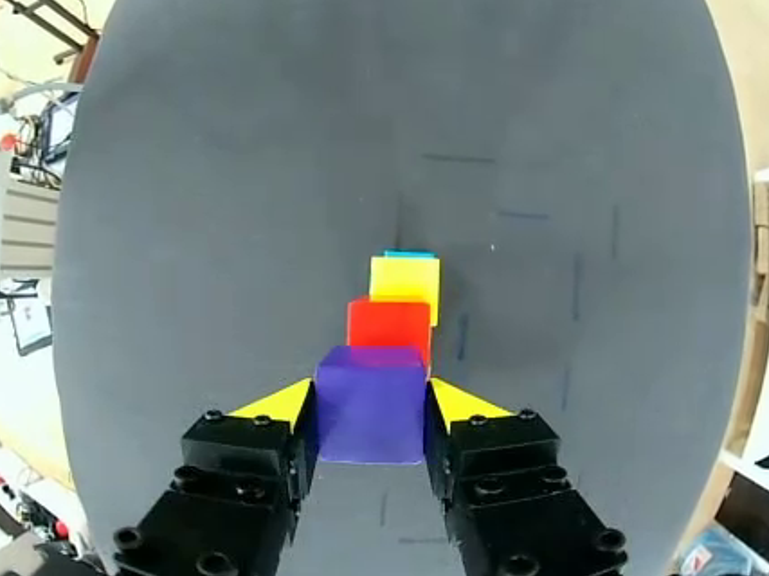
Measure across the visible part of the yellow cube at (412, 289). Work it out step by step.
Real size ≈ 3.1 cm
Edge pixels: (370, 286), (440, 291)
Size in pixels = √((440 - 370)² + (291 - 286)²) = 70 px
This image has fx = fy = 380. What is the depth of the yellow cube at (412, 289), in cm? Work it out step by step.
Depth = focal length · real size / size in pixels = 380 · 3.1 / 70 = 16.8 cm
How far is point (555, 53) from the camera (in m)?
0.255
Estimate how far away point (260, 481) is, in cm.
6.5
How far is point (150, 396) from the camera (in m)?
0.260
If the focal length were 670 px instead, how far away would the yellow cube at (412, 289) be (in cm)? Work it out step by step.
Depth = focal length · real size / size in pixels = 670 · 3.1 / 70 = 29.7 cm
